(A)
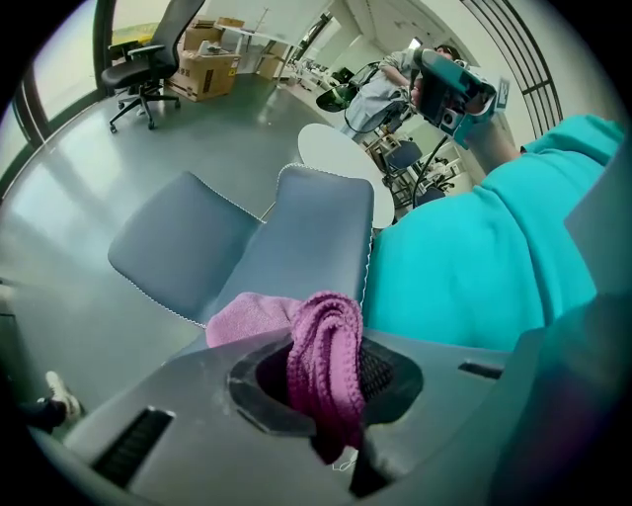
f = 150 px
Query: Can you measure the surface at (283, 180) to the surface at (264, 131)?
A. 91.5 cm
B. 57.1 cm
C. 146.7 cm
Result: C
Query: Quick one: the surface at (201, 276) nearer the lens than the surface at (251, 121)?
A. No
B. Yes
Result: B
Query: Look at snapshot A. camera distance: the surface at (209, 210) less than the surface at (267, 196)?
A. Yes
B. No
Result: A
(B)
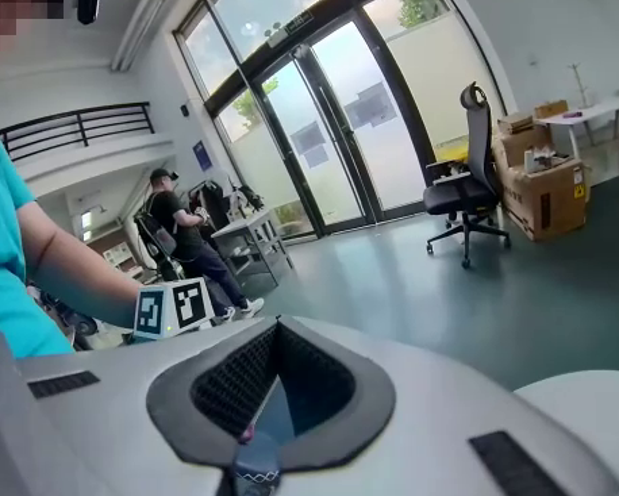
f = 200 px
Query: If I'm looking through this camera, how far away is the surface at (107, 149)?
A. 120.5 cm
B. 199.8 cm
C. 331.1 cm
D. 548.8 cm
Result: B
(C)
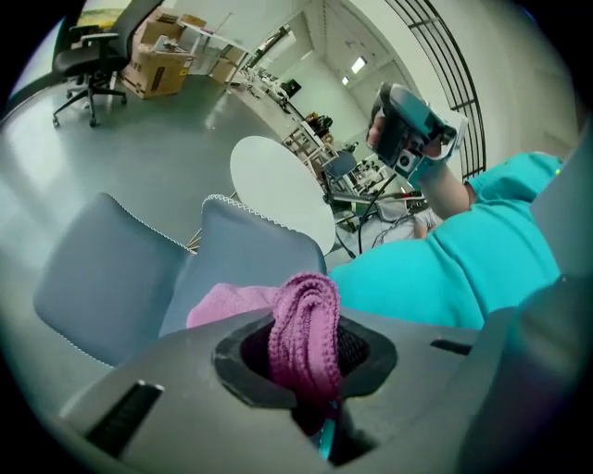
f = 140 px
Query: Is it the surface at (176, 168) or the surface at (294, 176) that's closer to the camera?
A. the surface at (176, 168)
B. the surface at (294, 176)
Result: B
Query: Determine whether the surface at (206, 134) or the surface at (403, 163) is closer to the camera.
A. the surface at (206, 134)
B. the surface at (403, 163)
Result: B
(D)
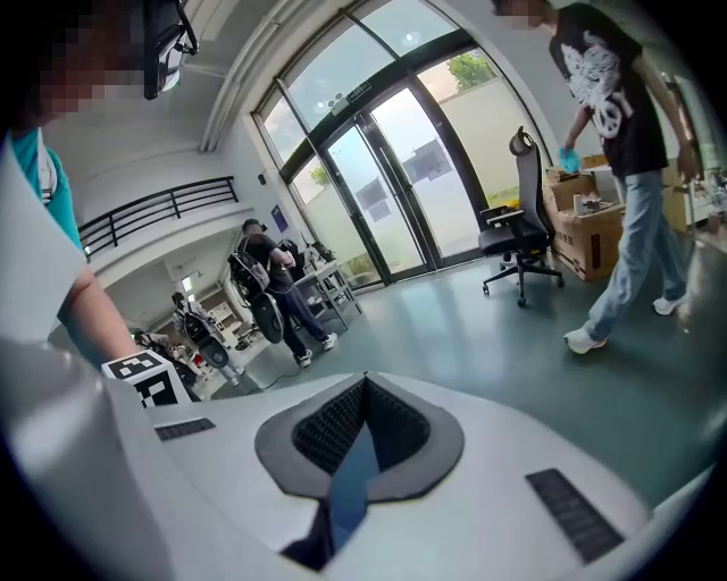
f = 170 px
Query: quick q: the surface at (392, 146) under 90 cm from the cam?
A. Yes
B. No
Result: B
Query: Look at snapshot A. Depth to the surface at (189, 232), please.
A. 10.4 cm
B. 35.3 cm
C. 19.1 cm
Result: B
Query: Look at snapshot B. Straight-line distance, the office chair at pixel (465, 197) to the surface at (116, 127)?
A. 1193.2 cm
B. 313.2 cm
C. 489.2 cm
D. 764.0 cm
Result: C
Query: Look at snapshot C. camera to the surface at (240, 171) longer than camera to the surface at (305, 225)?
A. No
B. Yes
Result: A
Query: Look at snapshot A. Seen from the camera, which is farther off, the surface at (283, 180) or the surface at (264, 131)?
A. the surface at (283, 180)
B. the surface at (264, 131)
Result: B
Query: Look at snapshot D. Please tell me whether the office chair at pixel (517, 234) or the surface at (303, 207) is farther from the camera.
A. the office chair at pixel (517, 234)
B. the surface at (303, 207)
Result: B
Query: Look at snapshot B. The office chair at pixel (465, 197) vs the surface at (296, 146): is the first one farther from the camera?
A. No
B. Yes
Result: A
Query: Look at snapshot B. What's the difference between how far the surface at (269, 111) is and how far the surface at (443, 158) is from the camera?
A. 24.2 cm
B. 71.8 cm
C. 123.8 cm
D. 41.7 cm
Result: D
